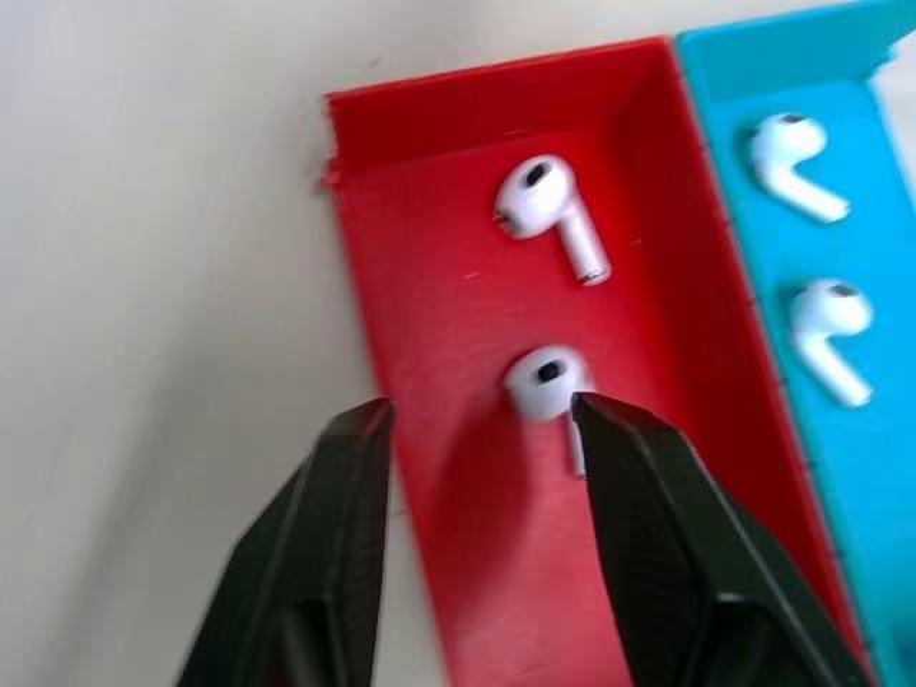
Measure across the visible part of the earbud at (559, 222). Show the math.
Physical span ≈ 1.9 cm
Endpoints: (519, 239), (585, 212)
Apparent span = sqrt((585 - 519)^2 + (239 - 212)^2) = 71 px
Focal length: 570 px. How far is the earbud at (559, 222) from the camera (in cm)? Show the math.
Distance from the camera = focal length * physical span / apparent span = 570 * 1.9 / 71 = 15.3 cm
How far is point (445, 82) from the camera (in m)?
0.120
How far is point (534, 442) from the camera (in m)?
0.143
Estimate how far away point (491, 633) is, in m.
0.126
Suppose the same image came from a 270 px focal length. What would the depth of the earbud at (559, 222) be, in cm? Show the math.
Distance from the camera = focal length * physical span / apparent span = 270 * 1.9 / 71 = 7.2 cm
